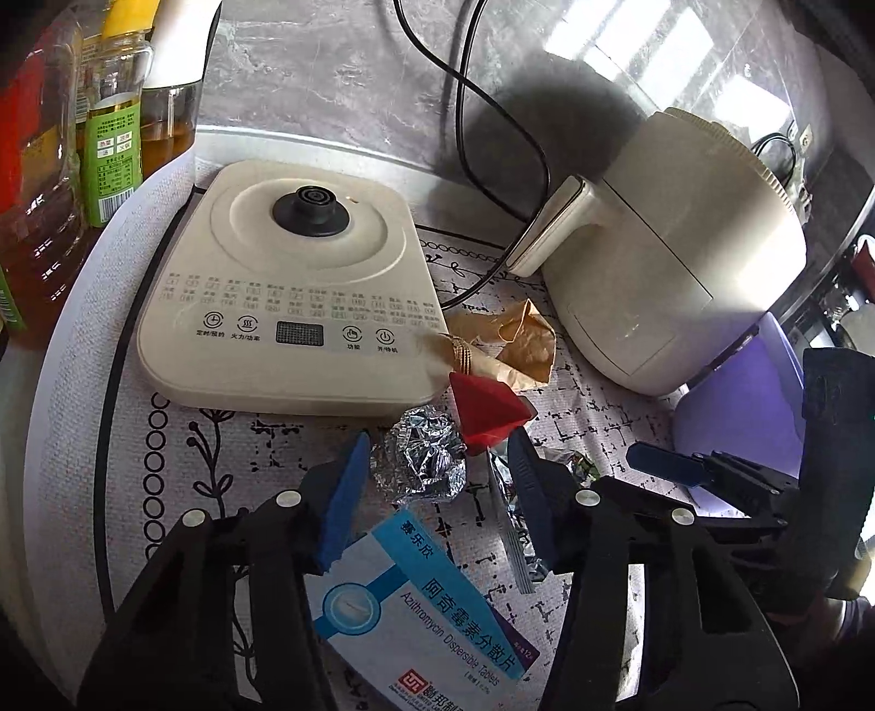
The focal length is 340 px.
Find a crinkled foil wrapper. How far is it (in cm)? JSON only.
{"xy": [417, 462], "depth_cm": 13.4}
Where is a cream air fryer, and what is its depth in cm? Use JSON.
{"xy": [663, 257], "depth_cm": 21.5}
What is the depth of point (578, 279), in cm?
29.2
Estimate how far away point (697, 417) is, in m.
0.265
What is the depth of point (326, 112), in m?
0.229
